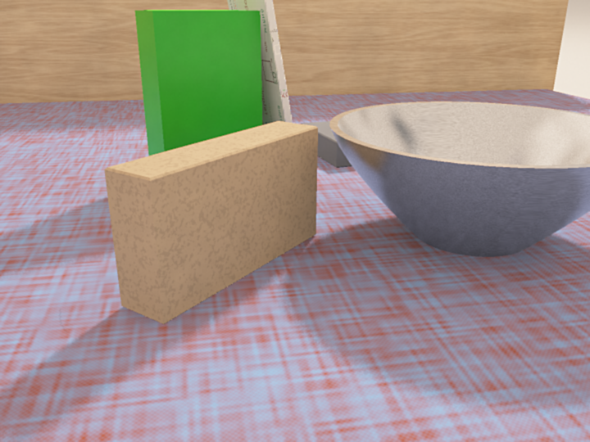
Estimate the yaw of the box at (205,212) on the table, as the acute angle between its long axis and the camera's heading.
about 34 degrees
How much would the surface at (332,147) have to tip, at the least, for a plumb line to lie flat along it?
about 0 degrees
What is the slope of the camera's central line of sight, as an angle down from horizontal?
about 21 degrees
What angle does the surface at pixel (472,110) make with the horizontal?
about 66 degrees
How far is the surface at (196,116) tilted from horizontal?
about 90 degrees
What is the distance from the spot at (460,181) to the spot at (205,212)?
about 10.2 centimeters
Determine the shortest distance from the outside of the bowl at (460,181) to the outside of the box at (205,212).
about 0.6 centimeters
